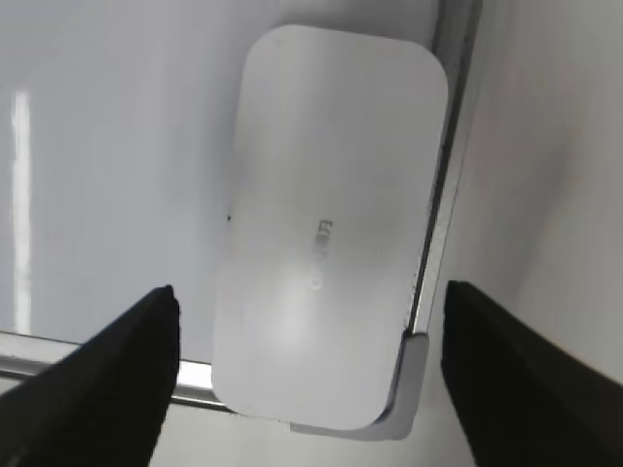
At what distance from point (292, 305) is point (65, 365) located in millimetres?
95

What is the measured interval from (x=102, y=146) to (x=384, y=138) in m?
0.111

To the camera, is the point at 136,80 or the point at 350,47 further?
the point at 136,80

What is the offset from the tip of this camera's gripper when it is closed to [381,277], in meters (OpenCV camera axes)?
(0.025, -0.004, 0.045)

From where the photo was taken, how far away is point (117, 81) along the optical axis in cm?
18.4

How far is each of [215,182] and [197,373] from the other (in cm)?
8.4

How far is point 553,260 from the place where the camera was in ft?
0.643

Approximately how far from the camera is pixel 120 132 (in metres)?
0.188

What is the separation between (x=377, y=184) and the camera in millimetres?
161

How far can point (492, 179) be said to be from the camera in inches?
7.47

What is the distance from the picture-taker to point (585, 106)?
0.181 m

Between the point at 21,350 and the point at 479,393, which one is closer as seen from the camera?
the point at 479,393

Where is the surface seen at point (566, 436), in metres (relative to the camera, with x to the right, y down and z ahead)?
(0.036, 0.031, 0.068)

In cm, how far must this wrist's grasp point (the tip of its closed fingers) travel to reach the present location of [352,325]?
5.3

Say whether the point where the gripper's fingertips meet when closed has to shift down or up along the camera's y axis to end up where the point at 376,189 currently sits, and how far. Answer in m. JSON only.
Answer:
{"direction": "up", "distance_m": 0.034}

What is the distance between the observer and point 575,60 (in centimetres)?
17.8

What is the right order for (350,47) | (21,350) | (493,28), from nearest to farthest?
(350,47) < (493,28) < (21,350)

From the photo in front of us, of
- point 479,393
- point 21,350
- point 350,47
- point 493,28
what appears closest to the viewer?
point 479,393

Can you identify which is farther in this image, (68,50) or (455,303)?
(68,50)

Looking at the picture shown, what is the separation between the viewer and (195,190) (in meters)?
0.192

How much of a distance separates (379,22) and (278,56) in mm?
41

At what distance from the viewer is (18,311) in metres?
0.208

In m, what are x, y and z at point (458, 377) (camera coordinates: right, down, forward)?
(0.033, 0.037, 0.109)

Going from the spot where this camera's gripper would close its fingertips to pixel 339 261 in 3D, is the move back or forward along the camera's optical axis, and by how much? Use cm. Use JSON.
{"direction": "forward", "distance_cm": 4.5}

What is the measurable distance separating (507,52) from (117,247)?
0.172m

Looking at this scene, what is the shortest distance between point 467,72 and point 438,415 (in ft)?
0.486

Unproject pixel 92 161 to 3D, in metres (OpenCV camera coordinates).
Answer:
(-0.088, -0.022, 0.192)
